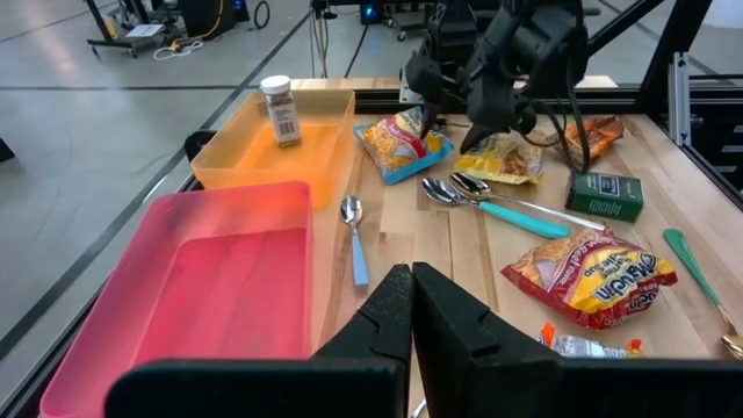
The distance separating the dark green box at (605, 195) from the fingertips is forty-four centimetres.
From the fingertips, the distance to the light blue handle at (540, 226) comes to thirty-nine centimetres.
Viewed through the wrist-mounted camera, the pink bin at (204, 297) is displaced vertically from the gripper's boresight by seventeen centimetres down.
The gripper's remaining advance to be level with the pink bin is twenty-six centimetres.
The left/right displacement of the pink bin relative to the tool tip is twenty centimetres left.
